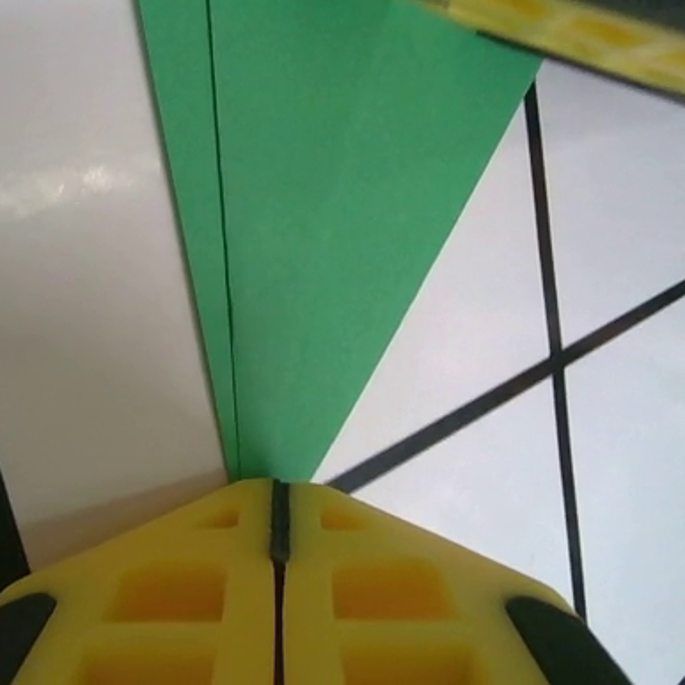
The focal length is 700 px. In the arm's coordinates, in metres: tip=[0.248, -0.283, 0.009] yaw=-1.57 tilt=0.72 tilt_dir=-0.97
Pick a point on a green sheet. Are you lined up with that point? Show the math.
Green sheet: pixel (334, 118)
Spot straight below the gripper: (267, 511)
Offset right in the image ≈ 0.010 m
Offset up in the image ≈ 0.054 m
Image right, in the arm's axes = (cos(yaw), sin(yaw)) = (cos(-1.57), sin(-1.57)) = (0.001, -1.000)
Image up, in the arm's axes = (-sin(yaw), cos(yaw)) = (1.000, 0.001)
Move = offset right * image right + offset up * image up = 0.010 * (0.001, -1.000) + 0.054 * (1.000, 0.001) = (0.054, -0.010) m
Target = tip + move = (0.248, -0.283) + (0.054, -0.010) = (0.302, -0.293) m
Length of the move = sqrt(0.054^2 + (-0.010)^2) = 0.055 m
Lined up (within 0.02 m)? 0.055 >= 0.02, so no
